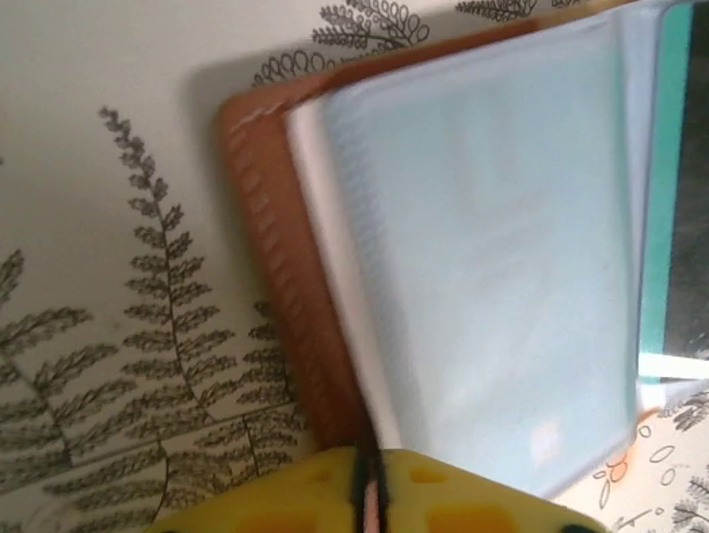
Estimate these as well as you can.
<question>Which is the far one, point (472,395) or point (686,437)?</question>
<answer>Point (686,437)</answer>
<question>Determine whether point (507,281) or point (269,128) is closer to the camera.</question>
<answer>Point (269,128)</answer>
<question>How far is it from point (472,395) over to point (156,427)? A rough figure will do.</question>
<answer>59 mm</answer>
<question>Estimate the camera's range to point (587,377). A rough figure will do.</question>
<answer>122 mm</answer>
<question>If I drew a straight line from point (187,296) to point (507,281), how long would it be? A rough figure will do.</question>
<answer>60 mm</answer>
